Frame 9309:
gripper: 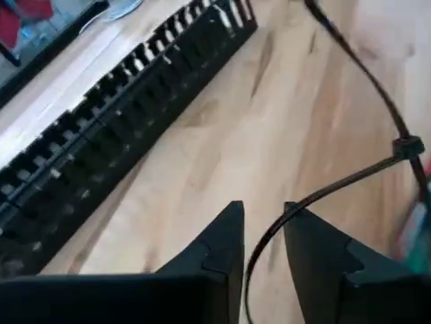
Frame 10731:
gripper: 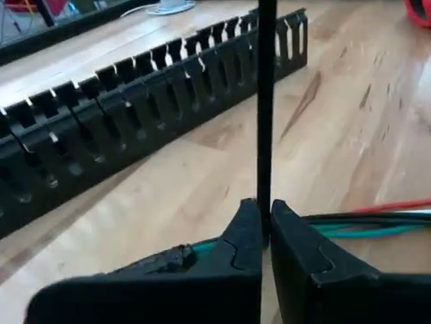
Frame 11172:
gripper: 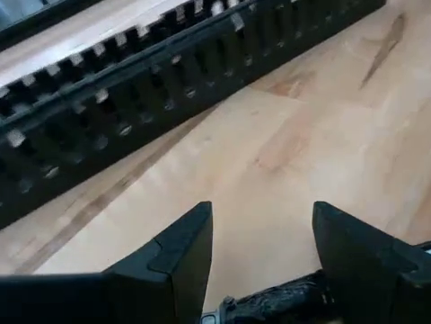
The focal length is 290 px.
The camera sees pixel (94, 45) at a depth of 18.3 cm.
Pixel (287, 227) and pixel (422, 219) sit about 4.6 cm from each other.
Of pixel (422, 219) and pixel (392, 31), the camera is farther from pixel (392, 31).
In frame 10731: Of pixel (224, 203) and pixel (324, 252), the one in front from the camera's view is pixel (324, 252).
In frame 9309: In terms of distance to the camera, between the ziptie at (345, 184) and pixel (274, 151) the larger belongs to pixel (274, 151).
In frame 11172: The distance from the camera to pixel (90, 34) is 31.0 cm.
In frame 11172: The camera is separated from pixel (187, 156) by 14.6 cm.
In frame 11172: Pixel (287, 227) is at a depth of 10.5 cm.
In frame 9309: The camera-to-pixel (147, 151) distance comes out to 23.8 cm.
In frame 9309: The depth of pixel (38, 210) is 19.2 cm.
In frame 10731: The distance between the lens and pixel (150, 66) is 22.3 cm.
